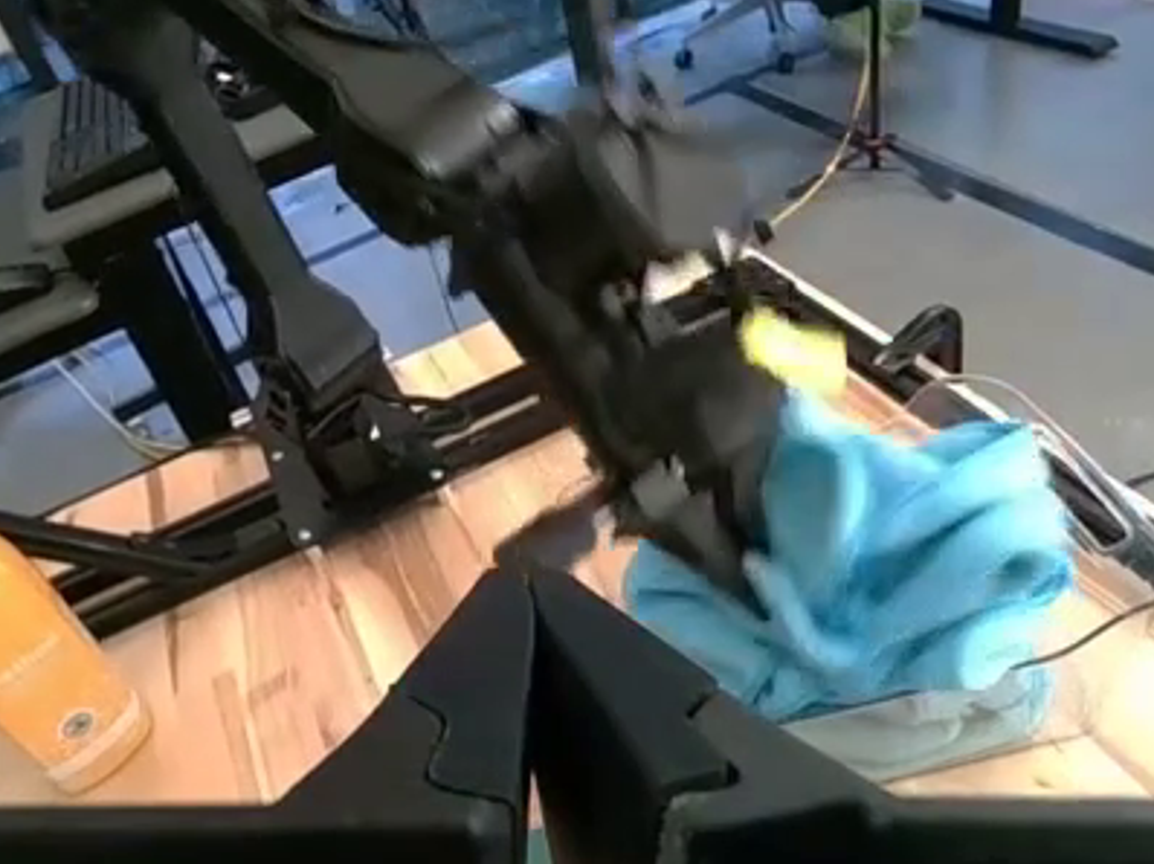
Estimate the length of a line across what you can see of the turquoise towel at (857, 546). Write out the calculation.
Actual span ≈ 18.6 cm
Edges: (627, 583), (1063, 514)
Span in the image = √((1063 − 627)² + (583 − 514)²) = 441 px
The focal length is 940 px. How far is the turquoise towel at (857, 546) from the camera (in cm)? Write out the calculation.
Distance = focal length × actual span / span in the image = 940 × 18.6 / 441 = 39.6 cm
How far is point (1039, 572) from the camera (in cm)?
37.4
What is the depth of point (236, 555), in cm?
70.5
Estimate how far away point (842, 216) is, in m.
2.433
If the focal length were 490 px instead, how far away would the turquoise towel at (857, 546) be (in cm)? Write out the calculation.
Distance = focal length × actual span / span in the image = 490 × 18.6 / 441 = 20.7 cm
